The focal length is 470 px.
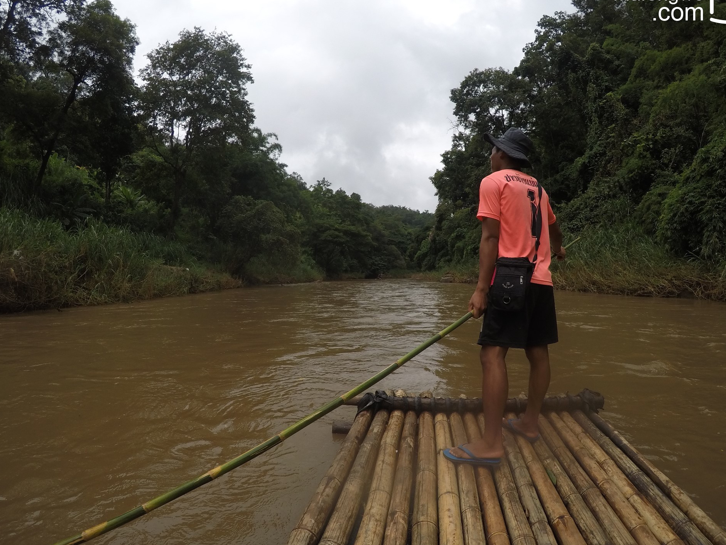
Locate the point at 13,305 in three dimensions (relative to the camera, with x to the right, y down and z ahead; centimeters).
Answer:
(-561, 54, 750)

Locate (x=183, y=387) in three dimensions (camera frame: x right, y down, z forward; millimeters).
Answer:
(-1298, 830, 3375)

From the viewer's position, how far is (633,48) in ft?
63.0

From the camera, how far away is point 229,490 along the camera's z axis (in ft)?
6.38

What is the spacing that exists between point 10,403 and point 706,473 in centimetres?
385

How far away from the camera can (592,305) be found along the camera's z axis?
853cm

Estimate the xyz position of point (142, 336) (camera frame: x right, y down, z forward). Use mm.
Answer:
(-2620, 758, 5560)

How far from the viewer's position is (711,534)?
53.9 inches

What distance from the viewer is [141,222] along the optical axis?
16.7 m

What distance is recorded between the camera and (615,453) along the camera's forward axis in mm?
1864

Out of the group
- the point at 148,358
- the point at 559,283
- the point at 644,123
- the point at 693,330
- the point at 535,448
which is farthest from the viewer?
the point at 644,123

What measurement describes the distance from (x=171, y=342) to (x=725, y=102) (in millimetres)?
14050

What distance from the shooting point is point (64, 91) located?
14389mm

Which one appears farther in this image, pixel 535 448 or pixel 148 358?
pixel 148 358

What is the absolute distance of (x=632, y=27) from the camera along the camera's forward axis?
2135 cm

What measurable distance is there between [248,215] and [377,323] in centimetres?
1283

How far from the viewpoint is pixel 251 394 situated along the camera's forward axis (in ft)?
10.5

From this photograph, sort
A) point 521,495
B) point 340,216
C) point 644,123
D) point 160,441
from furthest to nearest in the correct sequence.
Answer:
point 340,216
point 644,123
point 160,441
point 521,495

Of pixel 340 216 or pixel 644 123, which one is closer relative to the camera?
pixel 644 123

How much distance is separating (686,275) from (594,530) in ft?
31.9

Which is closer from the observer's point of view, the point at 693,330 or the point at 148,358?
the point at 148,358

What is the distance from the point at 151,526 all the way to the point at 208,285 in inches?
545

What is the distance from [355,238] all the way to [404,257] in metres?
10.3
